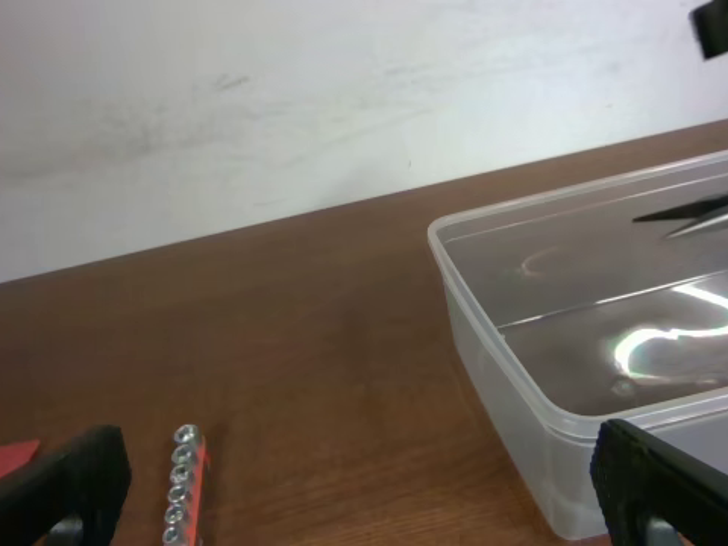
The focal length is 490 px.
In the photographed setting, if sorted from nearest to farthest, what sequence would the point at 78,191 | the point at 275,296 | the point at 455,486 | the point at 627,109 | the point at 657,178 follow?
1. the point at 455,486
2. the point at 657,178
3. the point at 275,296
4. the point at 78,191
5. the point at 627,109

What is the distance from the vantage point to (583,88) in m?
0.61

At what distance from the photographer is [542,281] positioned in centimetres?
35.7

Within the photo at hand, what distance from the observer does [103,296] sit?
0.53 m

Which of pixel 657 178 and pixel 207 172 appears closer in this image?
pixel 657 178

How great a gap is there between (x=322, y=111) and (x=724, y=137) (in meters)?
0.50

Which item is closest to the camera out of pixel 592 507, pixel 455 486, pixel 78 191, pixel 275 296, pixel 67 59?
pixel 592 507

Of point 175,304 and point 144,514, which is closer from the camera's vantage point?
point 144,514

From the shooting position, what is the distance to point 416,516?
261 mm

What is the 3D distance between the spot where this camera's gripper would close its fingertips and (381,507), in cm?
19.8

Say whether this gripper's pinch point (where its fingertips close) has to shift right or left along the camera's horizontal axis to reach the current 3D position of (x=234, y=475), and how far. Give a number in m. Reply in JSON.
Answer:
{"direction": "left", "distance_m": 0.079}

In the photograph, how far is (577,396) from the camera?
310 millimetres

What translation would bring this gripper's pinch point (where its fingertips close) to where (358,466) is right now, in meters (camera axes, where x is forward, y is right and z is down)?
(0.199, -0.002, 0.082)

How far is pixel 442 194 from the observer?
0.61 metres

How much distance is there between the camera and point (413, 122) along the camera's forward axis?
596 millimetres

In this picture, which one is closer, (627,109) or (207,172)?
(207,172)

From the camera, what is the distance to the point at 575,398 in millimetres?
310

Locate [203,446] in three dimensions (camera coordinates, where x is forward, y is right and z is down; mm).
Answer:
(311, -101, 110)

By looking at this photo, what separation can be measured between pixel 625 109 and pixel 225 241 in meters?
0.54

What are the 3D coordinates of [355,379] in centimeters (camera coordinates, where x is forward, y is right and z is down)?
(35.6, -0.6, 7.7)

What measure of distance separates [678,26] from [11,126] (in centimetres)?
78.0

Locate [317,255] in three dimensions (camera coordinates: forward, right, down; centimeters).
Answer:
(52.7, -4.9, -1.9)

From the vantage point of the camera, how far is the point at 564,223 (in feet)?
1.10

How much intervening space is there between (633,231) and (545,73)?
1.075 ft

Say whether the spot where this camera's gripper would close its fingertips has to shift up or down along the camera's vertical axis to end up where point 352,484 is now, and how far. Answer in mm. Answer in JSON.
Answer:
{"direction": "down", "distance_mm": 89}

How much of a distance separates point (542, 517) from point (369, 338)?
184 millimetres

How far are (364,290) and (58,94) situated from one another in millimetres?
390
